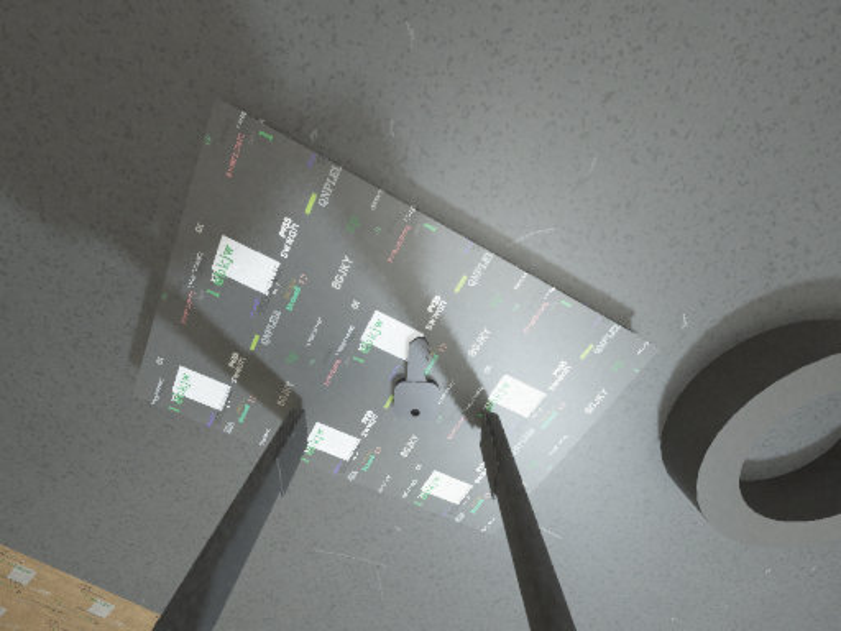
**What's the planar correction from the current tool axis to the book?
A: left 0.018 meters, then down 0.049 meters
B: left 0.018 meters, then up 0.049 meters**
B

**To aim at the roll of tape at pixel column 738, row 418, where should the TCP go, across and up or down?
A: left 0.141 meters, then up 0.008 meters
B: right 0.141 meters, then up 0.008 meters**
B

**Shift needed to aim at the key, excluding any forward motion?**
Right 0.010 meters, then up 0.019 meters.

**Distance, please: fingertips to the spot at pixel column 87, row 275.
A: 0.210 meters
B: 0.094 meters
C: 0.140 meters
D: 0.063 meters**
C

